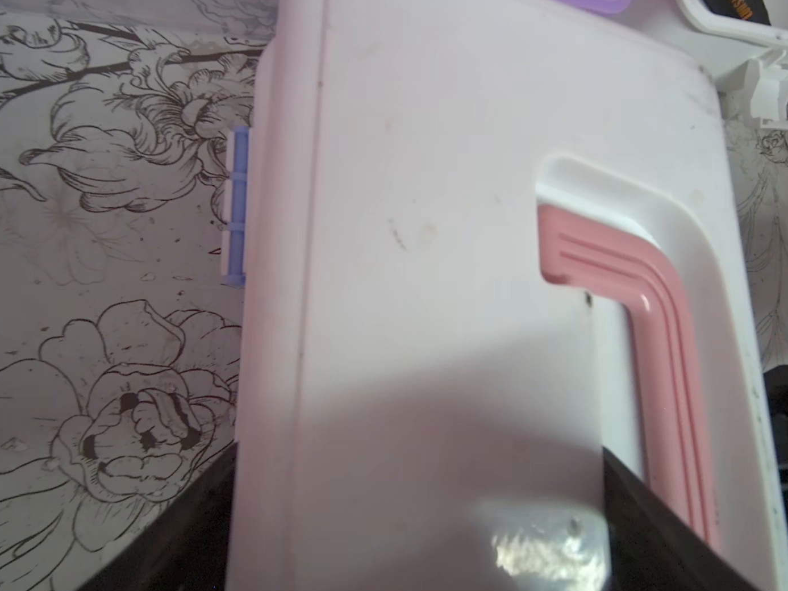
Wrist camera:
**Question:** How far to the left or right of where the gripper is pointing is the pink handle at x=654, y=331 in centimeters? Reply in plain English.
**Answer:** For the pink handle at x=654, y=331: 5.8 centimeters right.

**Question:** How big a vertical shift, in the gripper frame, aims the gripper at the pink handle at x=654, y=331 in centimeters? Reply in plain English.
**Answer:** I'd say 2.8 centimeters up.

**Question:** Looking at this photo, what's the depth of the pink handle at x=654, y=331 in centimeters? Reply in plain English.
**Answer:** Looks like 9.6 centimeters.

